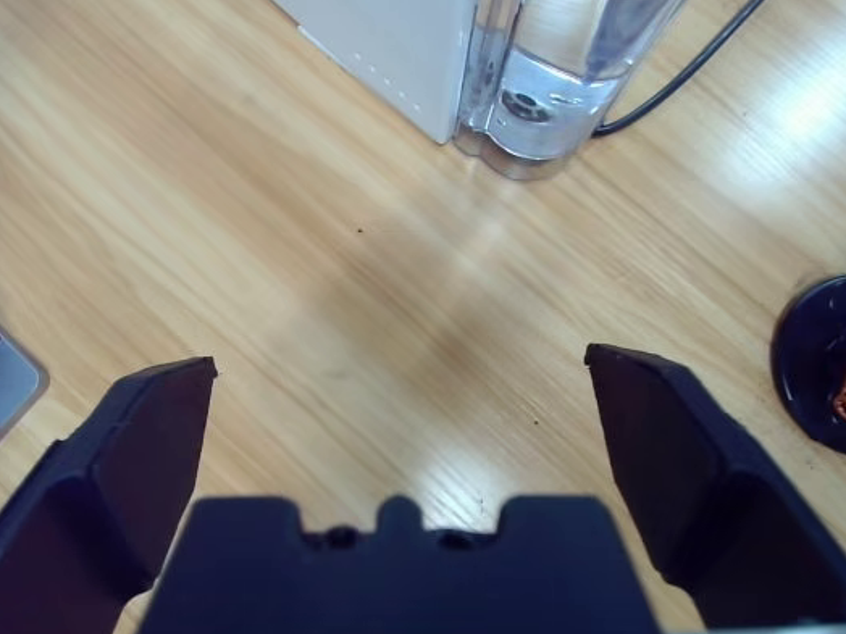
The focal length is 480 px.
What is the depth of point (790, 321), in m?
0.286
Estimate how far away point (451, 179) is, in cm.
30.2
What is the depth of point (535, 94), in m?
0.229
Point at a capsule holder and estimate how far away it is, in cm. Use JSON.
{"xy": [845, 367], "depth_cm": 27.2}
